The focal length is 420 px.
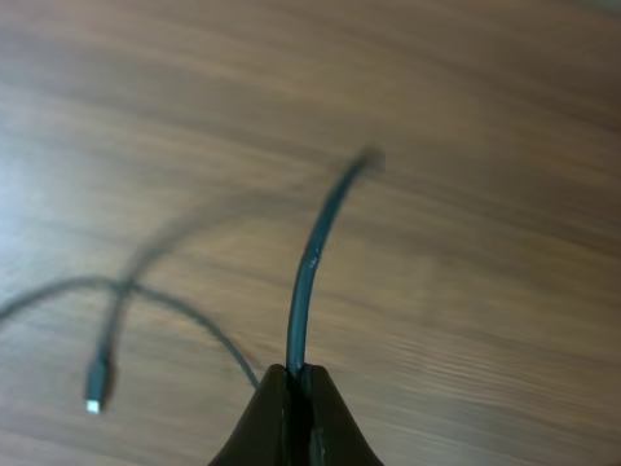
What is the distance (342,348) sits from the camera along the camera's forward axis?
0.30 metres

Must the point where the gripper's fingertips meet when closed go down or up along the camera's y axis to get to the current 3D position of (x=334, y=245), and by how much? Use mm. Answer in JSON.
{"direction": "up", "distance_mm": 25}

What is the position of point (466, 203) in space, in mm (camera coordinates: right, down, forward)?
(124, -23, 338)

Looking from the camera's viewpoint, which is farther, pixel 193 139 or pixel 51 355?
pixel 193 139

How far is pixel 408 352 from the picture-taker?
11.88 inches

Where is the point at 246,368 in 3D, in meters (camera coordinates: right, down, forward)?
(-0.043, 0.091, 0.283)

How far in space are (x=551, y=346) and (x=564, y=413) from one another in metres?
0.05

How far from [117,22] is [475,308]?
1.184 feet

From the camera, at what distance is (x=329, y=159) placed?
1.082 ft

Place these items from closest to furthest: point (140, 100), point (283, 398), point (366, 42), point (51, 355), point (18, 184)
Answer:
point (283, 398), point (51, 355), point (18, 184), point (140, 100), point (366, 42)

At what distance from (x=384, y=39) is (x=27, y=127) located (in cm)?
29.5

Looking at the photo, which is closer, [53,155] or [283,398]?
[283,398]

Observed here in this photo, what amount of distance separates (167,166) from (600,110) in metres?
0.38

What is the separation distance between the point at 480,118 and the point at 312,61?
151 mm

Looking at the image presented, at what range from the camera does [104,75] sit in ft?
1.05

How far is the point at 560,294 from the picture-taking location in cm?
33.1

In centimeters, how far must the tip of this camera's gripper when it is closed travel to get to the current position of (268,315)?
20.2

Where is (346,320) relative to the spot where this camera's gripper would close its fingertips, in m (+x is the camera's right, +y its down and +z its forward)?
(0.028, 0.028, 0.206)

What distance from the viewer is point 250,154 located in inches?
12.64

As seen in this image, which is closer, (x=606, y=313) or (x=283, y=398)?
(x=283, y=398)

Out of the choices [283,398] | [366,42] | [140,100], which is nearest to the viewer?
[283,398]

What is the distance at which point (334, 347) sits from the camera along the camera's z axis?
0.967 feet

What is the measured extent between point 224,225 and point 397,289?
0.14 metres

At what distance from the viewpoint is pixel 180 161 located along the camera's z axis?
1.023 feet

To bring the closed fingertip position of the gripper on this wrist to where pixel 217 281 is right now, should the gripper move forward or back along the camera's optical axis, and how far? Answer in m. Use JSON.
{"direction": "forward", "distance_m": 0.199}

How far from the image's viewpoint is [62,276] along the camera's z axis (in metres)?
0.28

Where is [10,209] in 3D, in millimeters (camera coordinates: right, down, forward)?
(-209, -17, 285)
